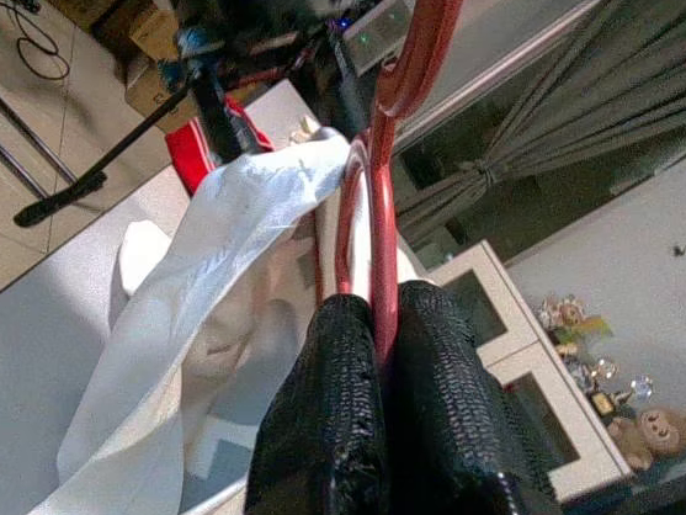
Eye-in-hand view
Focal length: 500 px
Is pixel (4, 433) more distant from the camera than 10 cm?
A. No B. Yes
B
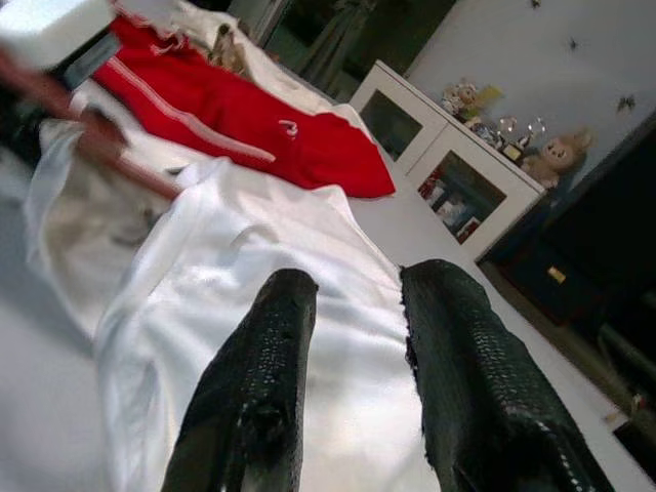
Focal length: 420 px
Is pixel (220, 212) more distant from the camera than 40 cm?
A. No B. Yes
A
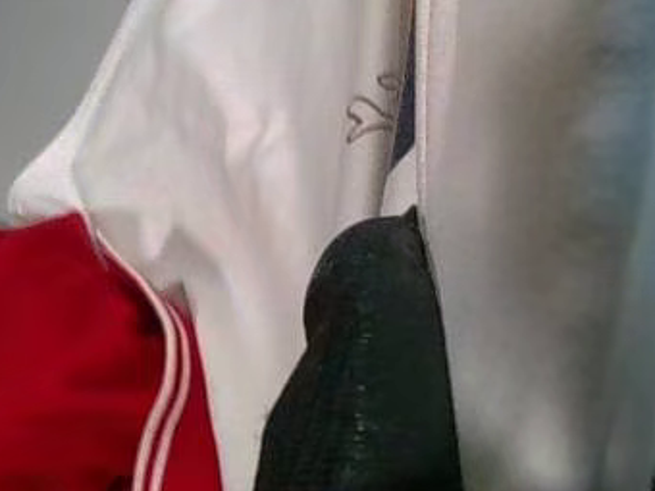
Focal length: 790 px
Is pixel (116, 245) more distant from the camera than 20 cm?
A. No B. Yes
B
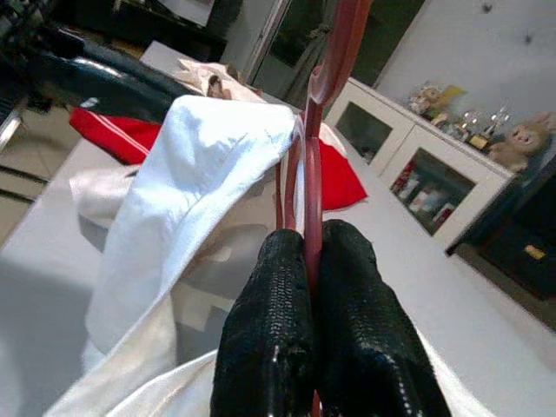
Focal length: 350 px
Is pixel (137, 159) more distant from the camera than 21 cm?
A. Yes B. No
A
